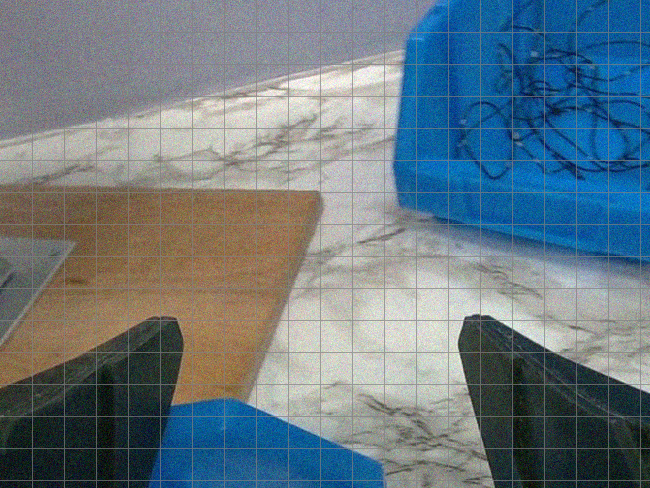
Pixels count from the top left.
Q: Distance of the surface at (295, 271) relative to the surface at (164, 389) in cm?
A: 18.2 cm.
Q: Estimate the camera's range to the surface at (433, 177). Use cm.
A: 27.1 cm.
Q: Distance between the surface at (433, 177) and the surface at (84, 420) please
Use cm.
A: 21.7 cm.
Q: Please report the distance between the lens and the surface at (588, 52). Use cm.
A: 38.8 cm.
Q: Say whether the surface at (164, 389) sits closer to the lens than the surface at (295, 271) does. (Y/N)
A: Y.
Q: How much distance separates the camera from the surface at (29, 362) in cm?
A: 29.9 cm.
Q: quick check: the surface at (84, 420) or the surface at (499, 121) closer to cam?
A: The surface at (84, 420).
